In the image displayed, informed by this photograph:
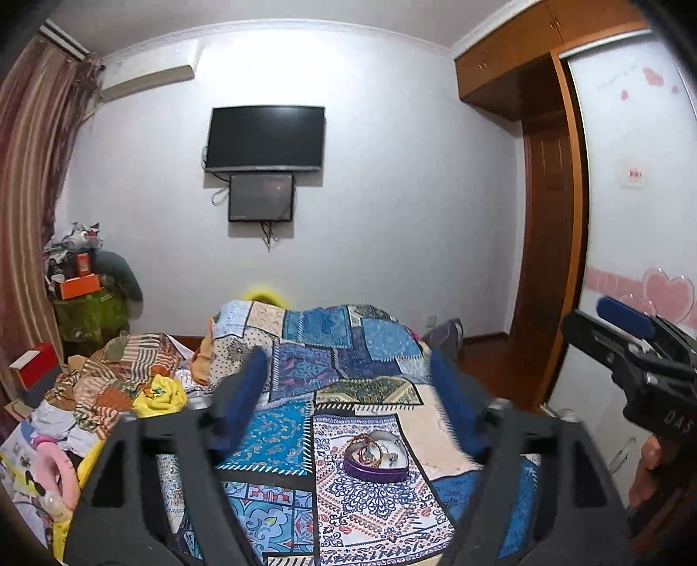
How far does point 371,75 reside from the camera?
1.497 m

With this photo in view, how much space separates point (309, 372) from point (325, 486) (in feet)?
1.439

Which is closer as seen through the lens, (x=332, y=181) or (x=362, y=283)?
(x=332, y=181)

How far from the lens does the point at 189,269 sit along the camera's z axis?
151.6 cm

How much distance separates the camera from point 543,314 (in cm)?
171.6

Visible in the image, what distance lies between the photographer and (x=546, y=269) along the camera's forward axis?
169.1cm

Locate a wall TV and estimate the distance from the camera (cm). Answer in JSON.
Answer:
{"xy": [266, 138], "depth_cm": 139.8}

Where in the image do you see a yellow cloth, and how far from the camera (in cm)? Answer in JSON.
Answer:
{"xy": [159, 394], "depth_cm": 55.8}

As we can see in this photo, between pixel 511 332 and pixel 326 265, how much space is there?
69.62 inches

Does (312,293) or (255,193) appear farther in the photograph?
(312,293)

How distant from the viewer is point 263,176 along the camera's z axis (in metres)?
1.445

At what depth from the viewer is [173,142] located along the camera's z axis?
4.299 ft

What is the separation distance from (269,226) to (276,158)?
16.79 inches

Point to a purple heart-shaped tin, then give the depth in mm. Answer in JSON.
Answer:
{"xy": [377, 458], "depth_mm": 347}

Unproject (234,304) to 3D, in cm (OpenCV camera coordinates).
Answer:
(-44.5, 9.4, 96.9)

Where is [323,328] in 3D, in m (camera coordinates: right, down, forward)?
(-0.097, 0.182, 1.000)

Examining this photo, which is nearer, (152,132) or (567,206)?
(152,132)

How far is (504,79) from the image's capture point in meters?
1.150

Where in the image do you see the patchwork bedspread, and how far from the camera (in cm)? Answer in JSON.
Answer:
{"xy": [344, 344], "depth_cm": 95.5}

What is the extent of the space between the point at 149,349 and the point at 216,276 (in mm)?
739

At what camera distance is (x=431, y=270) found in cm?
190.5
